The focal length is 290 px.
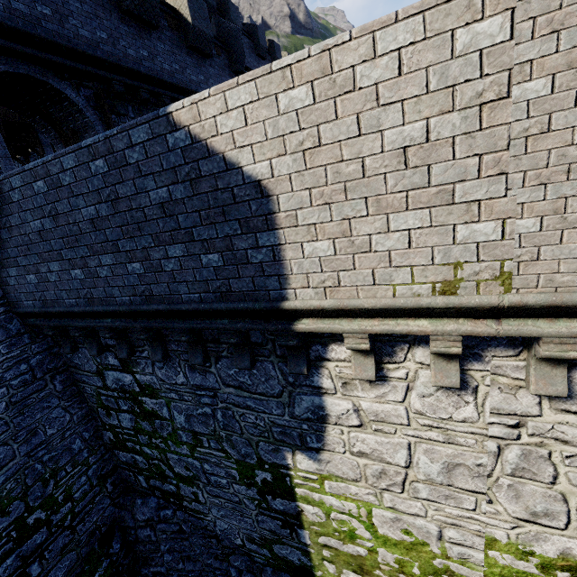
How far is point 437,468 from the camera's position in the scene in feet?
14.1

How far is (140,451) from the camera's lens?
773 centimetres

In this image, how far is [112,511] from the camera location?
27.7ft

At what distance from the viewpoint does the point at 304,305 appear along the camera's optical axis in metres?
3.53

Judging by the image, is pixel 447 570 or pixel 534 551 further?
pixel 447 570

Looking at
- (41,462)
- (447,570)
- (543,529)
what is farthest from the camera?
(41,462)

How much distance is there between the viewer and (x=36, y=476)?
22.5 ft

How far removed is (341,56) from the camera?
255 cm

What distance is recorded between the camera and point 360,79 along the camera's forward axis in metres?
2.56

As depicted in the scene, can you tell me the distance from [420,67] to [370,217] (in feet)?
4.13

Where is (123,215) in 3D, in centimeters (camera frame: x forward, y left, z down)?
(422, 242, -107)

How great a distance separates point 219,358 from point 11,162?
1377 centimetres

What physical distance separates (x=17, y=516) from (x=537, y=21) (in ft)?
37.7

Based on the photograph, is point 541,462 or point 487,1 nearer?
point 487,1

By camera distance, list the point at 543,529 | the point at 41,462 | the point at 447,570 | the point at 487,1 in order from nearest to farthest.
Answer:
the point at 487,1, the point at 543,529, the point at 447,570, the point at 41,462

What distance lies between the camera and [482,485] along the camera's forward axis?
13.5 feet

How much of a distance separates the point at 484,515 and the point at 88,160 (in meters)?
7.75

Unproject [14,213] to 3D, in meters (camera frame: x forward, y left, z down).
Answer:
(5.21, 4.94, -1.36)

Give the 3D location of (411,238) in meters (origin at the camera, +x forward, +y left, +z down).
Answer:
(2.86, -1.22, -0.50)

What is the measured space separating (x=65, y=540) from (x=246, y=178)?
1012 cm

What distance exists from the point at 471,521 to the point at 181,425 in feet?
18.6

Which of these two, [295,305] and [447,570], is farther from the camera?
[447,570]

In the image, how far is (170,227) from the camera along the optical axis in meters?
3.97
